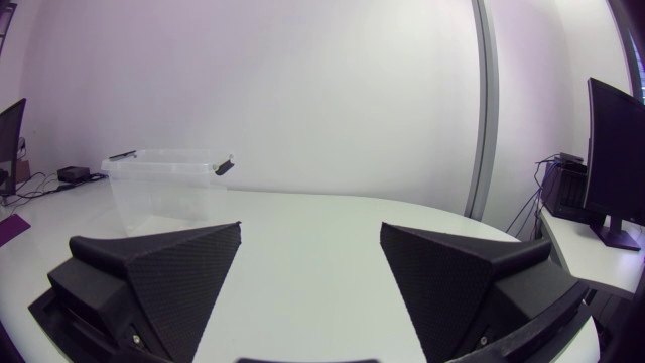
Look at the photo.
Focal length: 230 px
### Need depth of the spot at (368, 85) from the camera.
Approximately 0.743 m

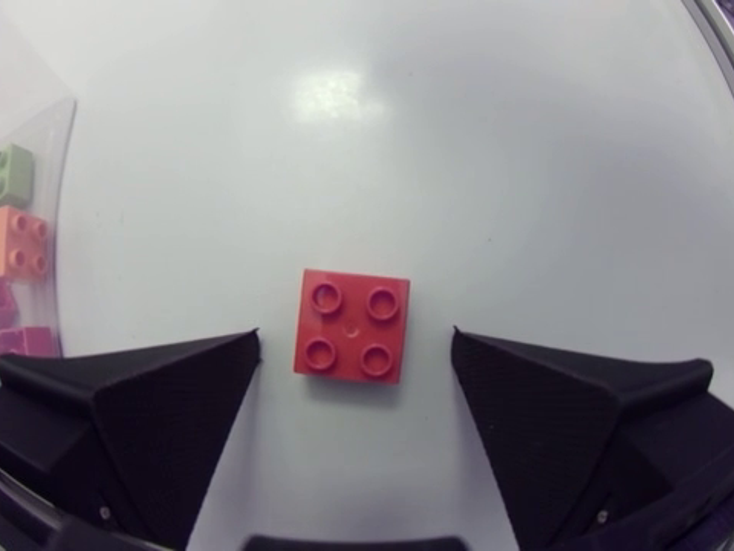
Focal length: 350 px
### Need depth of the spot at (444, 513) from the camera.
Approximately 0.113 m

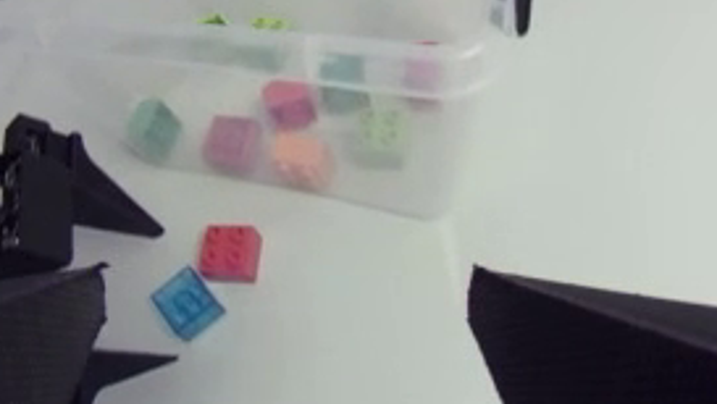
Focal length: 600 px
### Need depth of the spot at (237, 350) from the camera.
Approximately 0.345 m

